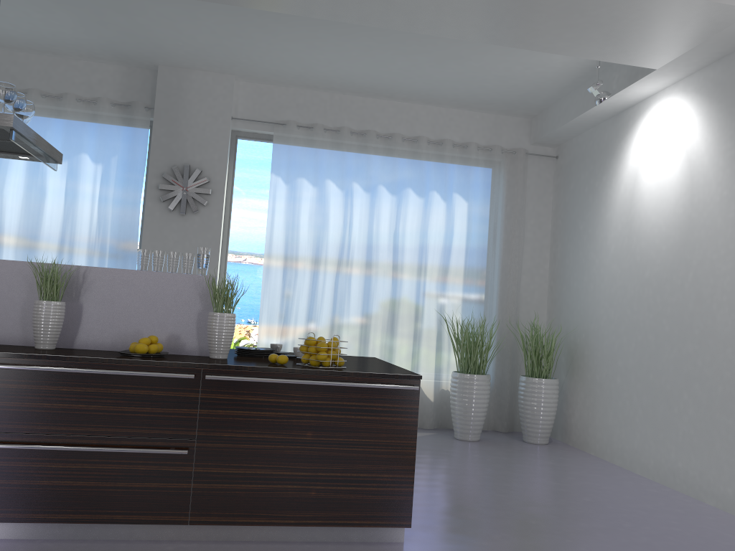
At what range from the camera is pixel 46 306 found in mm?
3209

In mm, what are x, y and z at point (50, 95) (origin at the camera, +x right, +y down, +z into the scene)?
(-3107, -1763, 6241)

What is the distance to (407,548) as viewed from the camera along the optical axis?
3.16 metres

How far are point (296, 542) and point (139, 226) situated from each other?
170 inches

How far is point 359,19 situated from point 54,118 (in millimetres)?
3547

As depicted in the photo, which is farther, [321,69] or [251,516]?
[321,69]

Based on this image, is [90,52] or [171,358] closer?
[171,358]

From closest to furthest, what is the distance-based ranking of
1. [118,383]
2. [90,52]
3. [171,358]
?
[118,383] → [171,358] → [90,52]

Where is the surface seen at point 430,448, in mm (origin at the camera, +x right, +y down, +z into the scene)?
(566, 1555, 5735)

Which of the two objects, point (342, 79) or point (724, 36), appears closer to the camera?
point (724, 36)

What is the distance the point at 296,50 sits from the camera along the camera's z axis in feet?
19.0

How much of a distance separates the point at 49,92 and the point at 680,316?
240 inches

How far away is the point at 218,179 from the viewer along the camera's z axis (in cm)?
641

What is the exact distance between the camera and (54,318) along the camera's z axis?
10.6 feet

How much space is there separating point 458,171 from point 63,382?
4973mm

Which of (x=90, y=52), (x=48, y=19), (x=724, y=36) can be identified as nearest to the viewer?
(x=724, y=36)

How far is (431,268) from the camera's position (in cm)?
684

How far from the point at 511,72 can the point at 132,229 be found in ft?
13.0

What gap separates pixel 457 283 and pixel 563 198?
1.49m

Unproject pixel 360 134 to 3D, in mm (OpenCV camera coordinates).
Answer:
(-73, -1501, 6776)

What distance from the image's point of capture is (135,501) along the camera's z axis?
2.98m

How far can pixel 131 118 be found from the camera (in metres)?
6.34

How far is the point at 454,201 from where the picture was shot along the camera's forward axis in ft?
22.8
